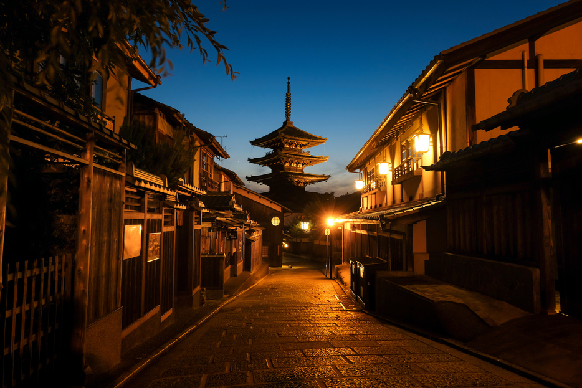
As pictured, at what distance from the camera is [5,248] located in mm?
4469

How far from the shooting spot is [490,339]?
221 inches

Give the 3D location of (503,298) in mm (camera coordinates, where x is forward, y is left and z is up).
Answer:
(6785, -4493, -2204)

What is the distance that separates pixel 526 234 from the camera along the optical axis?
649 centimetres

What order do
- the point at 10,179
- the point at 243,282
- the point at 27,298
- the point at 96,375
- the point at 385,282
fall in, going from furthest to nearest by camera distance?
1. the point at 243,282
2. the point at 385,282
3. the point at 96,375
4. the point at 27,298
5. the point at 10,179

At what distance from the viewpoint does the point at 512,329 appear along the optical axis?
5641mm

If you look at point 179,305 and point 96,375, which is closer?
point 96,375

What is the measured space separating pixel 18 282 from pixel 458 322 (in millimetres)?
7188

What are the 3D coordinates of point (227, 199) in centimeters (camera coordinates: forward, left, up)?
(1672, 330, -29)

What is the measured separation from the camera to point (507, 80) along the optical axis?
34.4 ft

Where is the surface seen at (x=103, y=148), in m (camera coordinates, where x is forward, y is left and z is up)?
(5.44, 3.19, 0.77)

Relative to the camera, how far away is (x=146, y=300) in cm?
729

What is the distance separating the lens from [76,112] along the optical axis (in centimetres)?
425

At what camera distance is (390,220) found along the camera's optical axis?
1137cm

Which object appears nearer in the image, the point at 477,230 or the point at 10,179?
the point at 10,179

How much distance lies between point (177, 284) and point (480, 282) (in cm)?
896

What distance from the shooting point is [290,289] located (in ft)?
53.9

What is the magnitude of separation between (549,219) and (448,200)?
3.28 metres

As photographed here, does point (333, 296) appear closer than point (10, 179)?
No

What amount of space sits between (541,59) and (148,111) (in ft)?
50.1

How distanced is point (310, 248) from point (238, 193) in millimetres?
15325

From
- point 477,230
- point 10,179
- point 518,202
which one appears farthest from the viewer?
point 477,230

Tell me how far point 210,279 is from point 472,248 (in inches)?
379
